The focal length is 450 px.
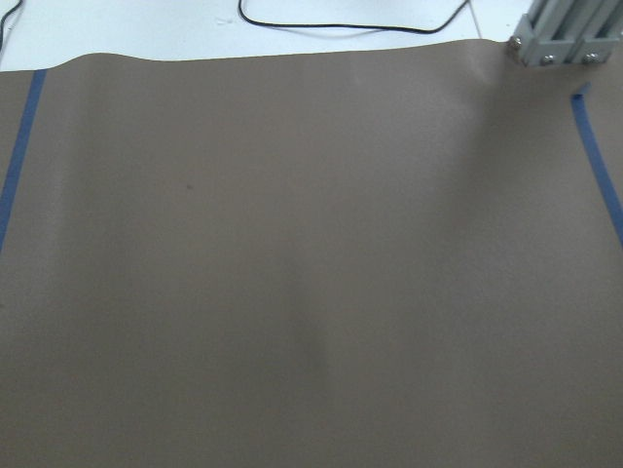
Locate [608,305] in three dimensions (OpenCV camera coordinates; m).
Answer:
(0.176, 0.041, 0.267)

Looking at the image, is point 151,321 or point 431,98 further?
point 431,98

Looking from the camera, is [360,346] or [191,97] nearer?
[360,346]

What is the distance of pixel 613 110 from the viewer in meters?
0.33

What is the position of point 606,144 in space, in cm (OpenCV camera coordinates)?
(20.7, -6.4, 31.7)

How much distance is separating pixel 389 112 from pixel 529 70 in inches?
4.57

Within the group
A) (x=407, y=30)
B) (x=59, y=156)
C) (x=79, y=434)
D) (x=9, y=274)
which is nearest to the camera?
(x=79, y=434)

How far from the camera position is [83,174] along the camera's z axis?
12.15 inches

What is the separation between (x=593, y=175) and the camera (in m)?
0.31

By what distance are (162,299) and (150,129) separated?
0.13 meters

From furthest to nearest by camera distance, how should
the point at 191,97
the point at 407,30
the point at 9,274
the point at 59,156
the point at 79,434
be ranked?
the point at 407,30 > the point at 191,97 > the point at 59,156 > the point at 9,274 > the point at 79,434

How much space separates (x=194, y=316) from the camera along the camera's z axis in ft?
0.87

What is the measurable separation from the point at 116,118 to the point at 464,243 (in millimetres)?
258

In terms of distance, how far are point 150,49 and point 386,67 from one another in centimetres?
29.8

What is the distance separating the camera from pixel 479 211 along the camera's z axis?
11.61 inches

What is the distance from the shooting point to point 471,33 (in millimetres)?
519

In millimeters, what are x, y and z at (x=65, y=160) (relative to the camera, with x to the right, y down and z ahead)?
(-171, -53, 314)

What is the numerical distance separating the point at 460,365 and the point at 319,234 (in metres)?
0.11

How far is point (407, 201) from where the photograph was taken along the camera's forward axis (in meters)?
0.30

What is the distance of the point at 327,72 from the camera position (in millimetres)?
348

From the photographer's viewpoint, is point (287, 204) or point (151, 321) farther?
point (287, 204)

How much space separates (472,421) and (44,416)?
229 mm

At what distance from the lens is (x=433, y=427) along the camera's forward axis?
23.9cm
